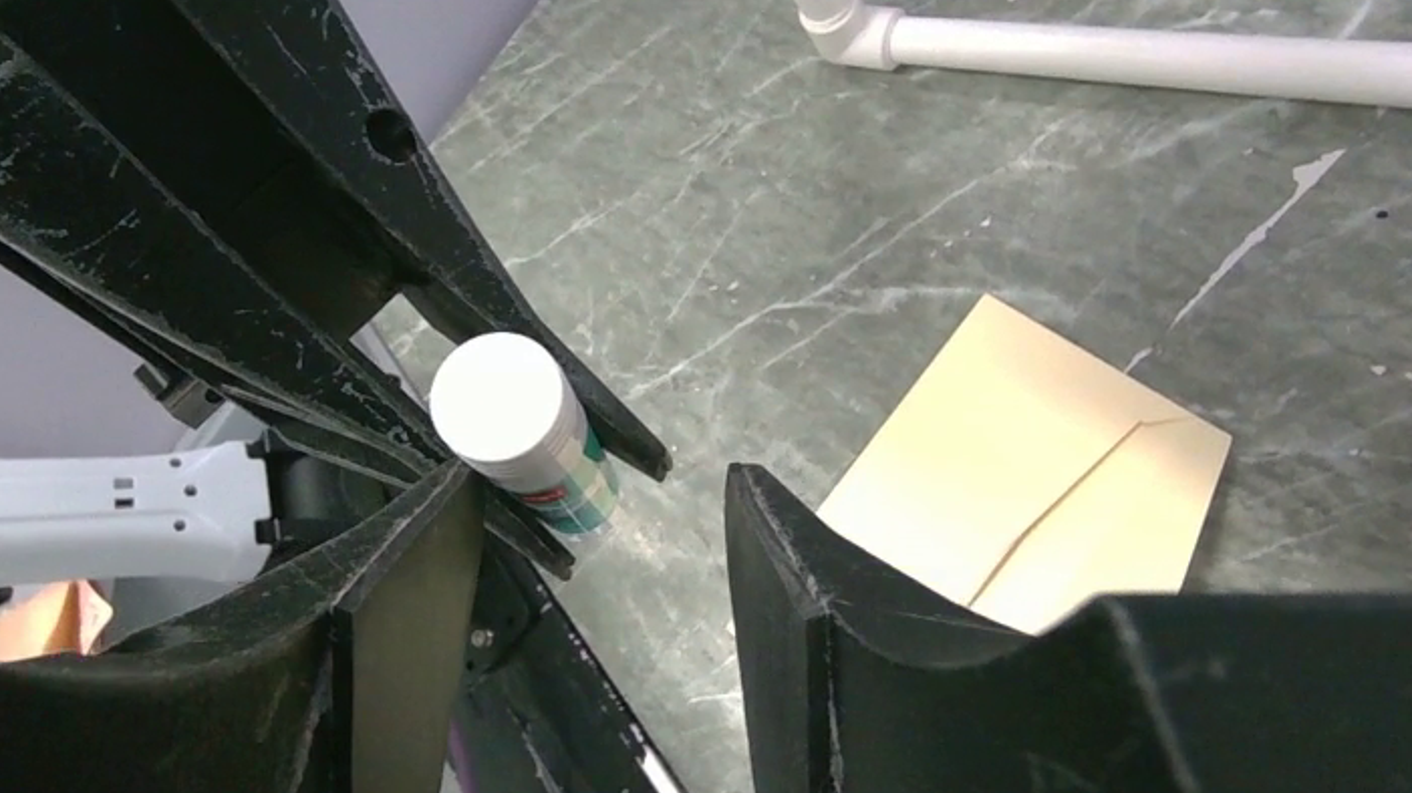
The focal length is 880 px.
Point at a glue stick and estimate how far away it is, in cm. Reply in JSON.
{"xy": [508, 417], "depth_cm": 12.4}
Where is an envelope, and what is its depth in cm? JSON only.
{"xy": [1024, 488], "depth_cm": 40.6}
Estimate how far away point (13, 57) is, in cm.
11.3
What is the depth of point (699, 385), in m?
0.52
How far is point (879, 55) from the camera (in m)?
0.48
